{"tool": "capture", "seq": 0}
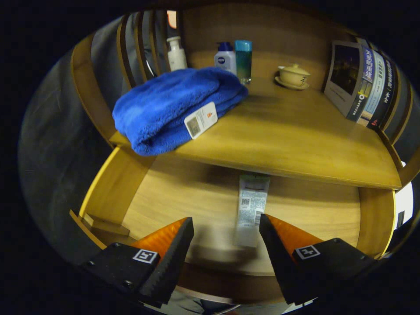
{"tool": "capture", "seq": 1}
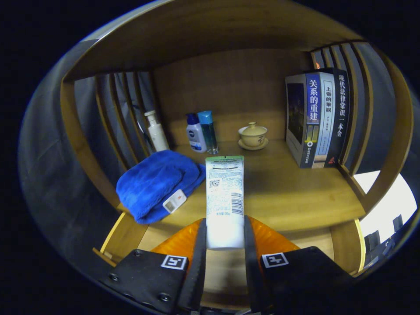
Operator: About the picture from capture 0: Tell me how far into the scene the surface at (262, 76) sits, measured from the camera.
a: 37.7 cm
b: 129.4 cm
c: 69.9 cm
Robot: a: 37.7 cm
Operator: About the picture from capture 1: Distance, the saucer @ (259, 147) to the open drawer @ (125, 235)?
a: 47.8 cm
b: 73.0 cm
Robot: a: 47.8 cm
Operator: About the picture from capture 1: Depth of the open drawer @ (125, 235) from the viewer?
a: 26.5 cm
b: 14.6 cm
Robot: a: 26.5 cm
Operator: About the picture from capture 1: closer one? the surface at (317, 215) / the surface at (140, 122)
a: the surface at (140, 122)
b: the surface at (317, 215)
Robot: b: the surface at (317, 215)
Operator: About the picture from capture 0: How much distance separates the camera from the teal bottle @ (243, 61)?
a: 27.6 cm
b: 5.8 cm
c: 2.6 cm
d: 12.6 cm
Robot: a: 27.6 cm
